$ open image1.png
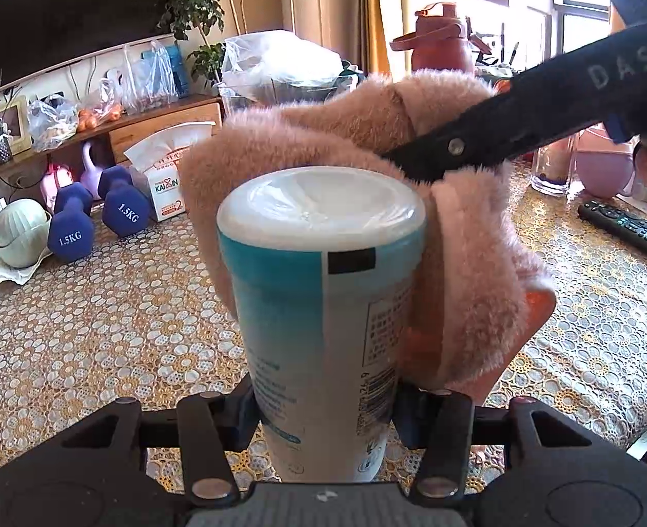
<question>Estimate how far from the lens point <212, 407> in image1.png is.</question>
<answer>9.4 cm.</answer>
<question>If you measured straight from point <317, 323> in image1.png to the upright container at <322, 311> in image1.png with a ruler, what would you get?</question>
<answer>0.3 cm.</answer>
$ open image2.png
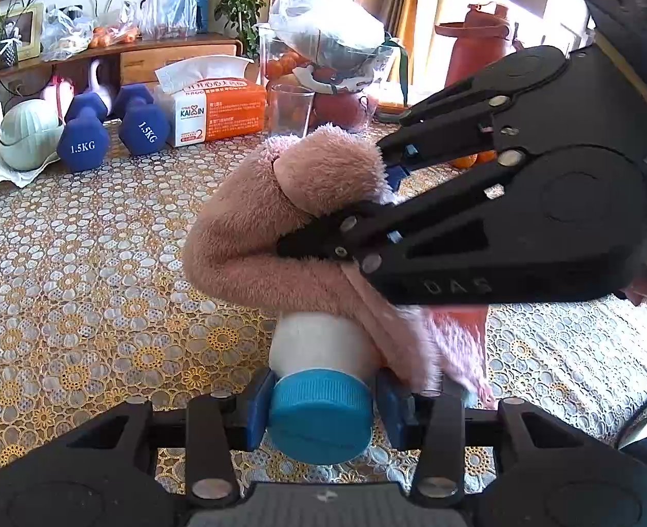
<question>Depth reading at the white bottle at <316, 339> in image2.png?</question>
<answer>13.3 cm.</answer>
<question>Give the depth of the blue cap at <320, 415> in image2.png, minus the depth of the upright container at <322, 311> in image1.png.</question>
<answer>3.4 cm.</answer>
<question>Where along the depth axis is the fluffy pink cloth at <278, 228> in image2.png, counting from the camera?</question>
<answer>14.6 cm.</answer>
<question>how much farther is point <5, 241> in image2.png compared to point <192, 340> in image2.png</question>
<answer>3.9 cm.</answer>
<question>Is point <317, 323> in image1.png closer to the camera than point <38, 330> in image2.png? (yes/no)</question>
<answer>Yes.</answer>
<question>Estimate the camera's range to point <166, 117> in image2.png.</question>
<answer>42.6 cm.</answer>
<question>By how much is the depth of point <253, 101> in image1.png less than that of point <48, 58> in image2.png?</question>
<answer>53.9 cm.</answer>
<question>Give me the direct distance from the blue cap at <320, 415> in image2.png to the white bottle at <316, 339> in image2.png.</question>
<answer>3.1 cm.</answer>
